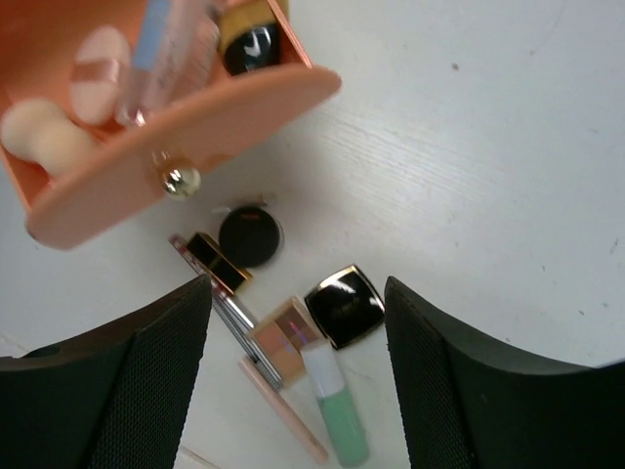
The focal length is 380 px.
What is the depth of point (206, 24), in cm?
21.5
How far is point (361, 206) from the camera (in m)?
0.392
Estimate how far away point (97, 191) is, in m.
0.198
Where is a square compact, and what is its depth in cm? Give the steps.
Location: (346, 307)
Endpoints: (326, 278), (364, 335)
Size in the image = sqrt((364 - 326)**2 + (335 - 278)**2) = 69 px
Real size ~ 6.5 cm
Depth = focal length * real size / size in the image = 380 * 6.5 / 69 = 35.8 cm
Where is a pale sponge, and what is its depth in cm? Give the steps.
Location: (22, 121)
Endpoints: (7, 150), (47, 100)
Size in the image = sqrt((47 - 7)**2 + (150 - 100)**2) = 64 px
Real size ~ 3.9 cm
Depth = focal length * real size / size in the image = 380 * 3.9 / 64 = 23.2 cm
